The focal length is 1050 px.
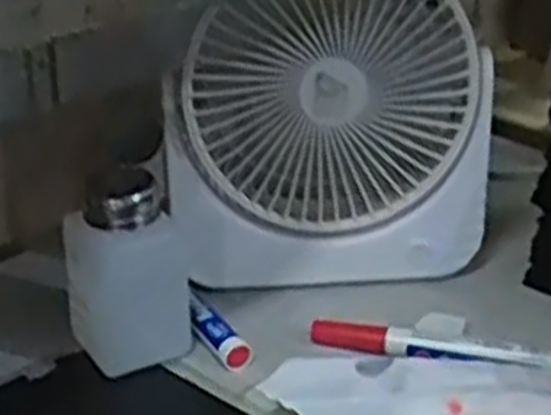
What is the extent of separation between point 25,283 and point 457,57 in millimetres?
300

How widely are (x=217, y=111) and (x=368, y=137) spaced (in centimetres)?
8.8

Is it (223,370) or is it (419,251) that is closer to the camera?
(223,370)

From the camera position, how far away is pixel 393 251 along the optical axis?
25.46 inches

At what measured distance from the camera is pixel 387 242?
25.35 inches

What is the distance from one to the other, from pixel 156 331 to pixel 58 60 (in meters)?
0.230

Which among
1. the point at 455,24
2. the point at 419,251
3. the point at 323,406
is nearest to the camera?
the point at 323,406

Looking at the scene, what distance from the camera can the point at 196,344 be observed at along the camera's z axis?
581 mm

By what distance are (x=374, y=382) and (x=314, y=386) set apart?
0.032m

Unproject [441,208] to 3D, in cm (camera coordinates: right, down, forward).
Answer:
(10.1, 0.1, 63.8)

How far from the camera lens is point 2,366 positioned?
22.45 inches

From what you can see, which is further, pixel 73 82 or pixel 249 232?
pixel 73 82

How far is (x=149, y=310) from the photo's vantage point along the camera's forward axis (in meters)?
0.560

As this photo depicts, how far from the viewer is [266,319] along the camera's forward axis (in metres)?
0.613

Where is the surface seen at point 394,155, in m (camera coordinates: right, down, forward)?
(0.070, -0.030, 0.615)

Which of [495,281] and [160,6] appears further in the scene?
[495,281]

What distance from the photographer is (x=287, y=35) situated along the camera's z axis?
0.580 meters

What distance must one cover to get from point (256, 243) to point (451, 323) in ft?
0.417

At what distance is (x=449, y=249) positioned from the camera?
65.5 cm

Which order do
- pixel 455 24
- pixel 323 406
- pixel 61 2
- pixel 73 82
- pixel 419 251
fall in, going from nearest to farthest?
pixel 61 2
pixel 323 406
pixel 455 24
pixel 419 251
pixel 73 82

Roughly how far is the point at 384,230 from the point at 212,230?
0.104 m

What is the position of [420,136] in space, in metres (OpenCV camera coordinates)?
(0.086, -0.042, 0.620)

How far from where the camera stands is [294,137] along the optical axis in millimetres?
615
